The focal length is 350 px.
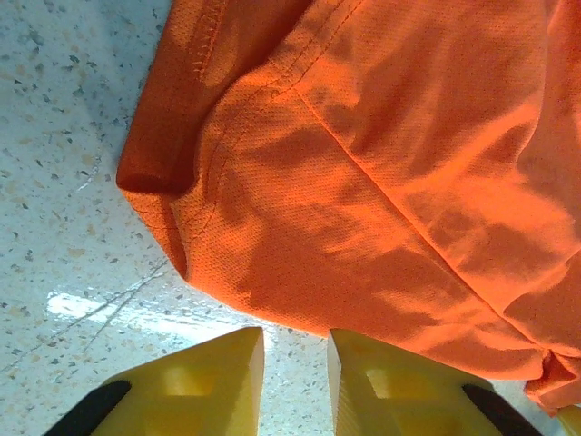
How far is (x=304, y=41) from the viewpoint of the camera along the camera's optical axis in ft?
0.453

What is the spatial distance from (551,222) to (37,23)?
300mm

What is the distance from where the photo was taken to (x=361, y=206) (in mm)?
180

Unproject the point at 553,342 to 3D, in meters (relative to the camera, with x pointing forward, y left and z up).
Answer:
(0.299, -0.225, -0.107)

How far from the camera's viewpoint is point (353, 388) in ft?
0.205

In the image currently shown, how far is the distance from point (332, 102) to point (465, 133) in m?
0.076

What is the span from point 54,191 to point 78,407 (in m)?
0.090

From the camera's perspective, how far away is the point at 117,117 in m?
0.124

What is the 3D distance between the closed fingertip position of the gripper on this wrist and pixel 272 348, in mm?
102

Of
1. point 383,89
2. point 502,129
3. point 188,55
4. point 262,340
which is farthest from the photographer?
point 502,129

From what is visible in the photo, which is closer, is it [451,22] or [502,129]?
[451,22]

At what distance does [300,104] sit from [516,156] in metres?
0.134

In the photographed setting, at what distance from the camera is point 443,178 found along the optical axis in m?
0.190

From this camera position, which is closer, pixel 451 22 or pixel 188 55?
pixel 188 55

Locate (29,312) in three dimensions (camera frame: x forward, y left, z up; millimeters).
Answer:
(130, 97, -35)

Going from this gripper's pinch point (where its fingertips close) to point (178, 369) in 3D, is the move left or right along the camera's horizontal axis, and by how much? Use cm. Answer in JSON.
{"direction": "left", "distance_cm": 2.3}

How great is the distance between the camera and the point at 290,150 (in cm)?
15.6

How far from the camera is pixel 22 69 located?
0.108 m

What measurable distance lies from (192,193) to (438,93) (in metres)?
0.130

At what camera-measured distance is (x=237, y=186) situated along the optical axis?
0.145 meters

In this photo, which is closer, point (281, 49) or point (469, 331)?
point (281, 49)

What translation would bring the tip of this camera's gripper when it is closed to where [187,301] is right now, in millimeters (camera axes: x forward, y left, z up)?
(64, 47, -3)

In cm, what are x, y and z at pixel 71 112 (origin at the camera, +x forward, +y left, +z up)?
(11.7, 7.3, 3.5)

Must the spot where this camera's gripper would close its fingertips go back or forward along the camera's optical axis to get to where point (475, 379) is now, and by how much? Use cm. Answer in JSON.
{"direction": "back", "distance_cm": 2.8}

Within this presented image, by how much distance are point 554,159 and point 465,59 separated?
11.4 centimetres

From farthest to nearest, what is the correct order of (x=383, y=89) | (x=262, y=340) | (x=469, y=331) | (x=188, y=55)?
1. (x=469, y=331)
2. (x=383, y=89)
3. (x=188, y=55)
4. (x=262, y=340)

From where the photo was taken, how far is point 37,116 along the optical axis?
11.3 centimetres
